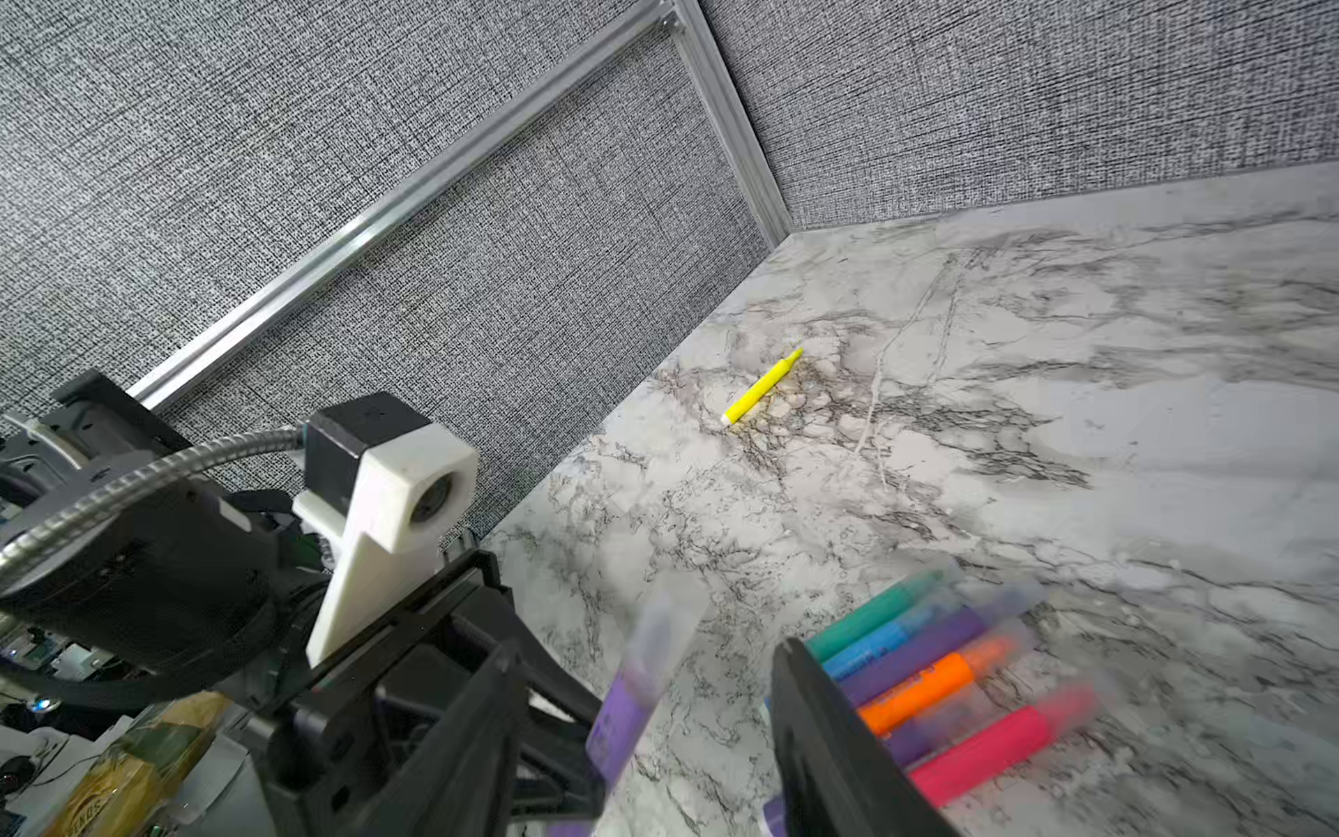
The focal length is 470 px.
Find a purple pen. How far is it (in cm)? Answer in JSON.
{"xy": [639, 678], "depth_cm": 13.3}
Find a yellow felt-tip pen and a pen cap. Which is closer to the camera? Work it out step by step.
Yellow felt-tip pen: at (778, 370), depth: about 52.9 cm
Pen cap: at (1011, 640), depth: about 24.2 cm
Compare the depths: 24.2 < 52.9
Closer to the camera: pen cap
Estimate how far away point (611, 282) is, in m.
0.765
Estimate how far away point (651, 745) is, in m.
0.322
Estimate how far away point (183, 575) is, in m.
0.170
